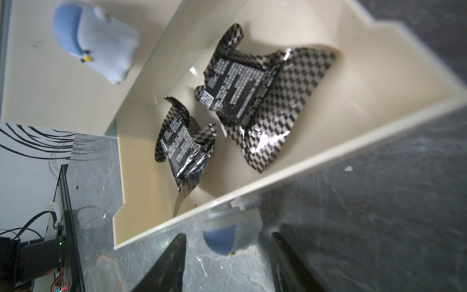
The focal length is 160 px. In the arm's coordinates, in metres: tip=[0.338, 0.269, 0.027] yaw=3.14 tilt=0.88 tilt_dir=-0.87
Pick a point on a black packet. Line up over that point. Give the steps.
Black packet: at (256, 90)
Spot straight below the gripper: (229, 238)
Offset right in the picture: about 0.020 m
Offset up in the picture: about 0.080 m
Picture right, in the arm's axes = (cos(yaw), sin(yaw)) = (cos(3.14), sin(3.14)) = (-1.000, 0.002)
Picture up, in the arm's axes = (-sin(yaw), cos(yaw)) = (-0.002, -1.000)
Move = offset right * picture right + offset up * picture up = 0.020 * (-1.000, 0.002) + 0.080 * (-0.002, -1.000) = (-0.020, -0.080) m
Goal = tip + move = (0.338, 0.269) + (-0.020, -0.080) = (0.318, 0.189) m
Distance to move = sqrt((-0.020)^2 + (-0.080)^2) = 0.082 m
Lined up already (within 0.02 m)? 0.082 >= 0.02, so no
